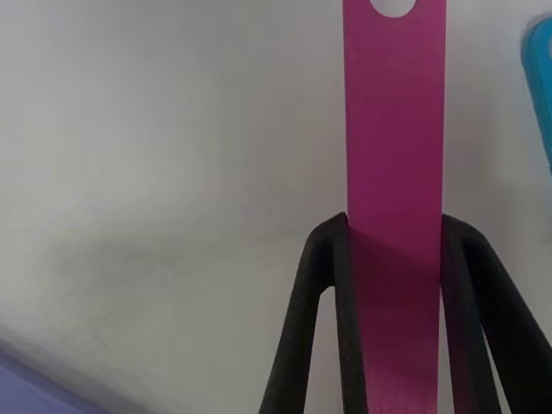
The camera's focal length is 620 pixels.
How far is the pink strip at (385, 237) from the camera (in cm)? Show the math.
Real span ≈ 1.7 cm
Endpoints: (350, 237), (440, 237)
Span in pixels = 440 − 350 = 90 px
Depth = focal length × real span ÷ span in pixels = 620 × 1.7 ÷ 90 = 11.7 cm
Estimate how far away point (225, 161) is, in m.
0.140
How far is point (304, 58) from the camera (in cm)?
14.4
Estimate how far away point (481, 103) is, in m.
0.152
